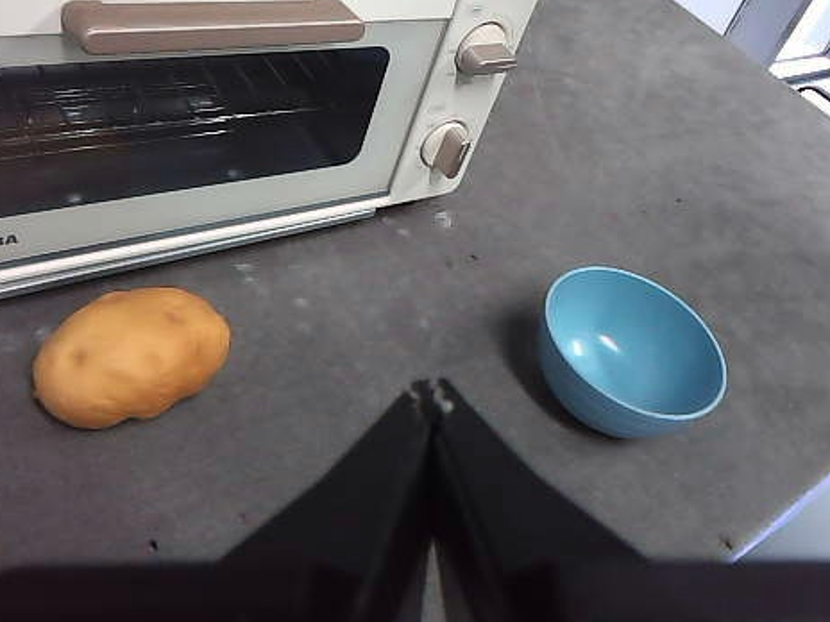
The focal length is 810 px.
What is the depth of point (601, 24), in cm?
100.1
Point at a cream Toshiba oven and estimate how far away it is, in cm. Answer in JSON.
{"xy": [169, 81], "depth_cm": 40.2}
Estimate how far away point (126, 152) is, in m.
0.420
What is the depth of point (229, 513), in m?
0.402
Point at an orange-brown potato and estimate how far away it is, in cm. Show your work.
Position in the image: (133, 354)
Endpoints: (95, 299), (162, 413)
Apparent span = sqrt((162 - 95)**2 + (413 - 299)**2) = 132 px
Physical span ~ 6.6 cm
Distance from the camera = focal length * physical span / apparent span = 810 * 6.6 / 132 = 40.5 cm
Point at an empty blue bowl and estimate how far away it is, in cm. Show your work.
Position in the image: (632, 351)
Endpoints: (539, 352), (721, 352)
Apparent span = 721 - 539 = 182 px
Physical span ~ 11.8 cm
Distance from the camera = focal length * physical span / apparent span = 810 * 11.8 / 182 = 52.5 cm
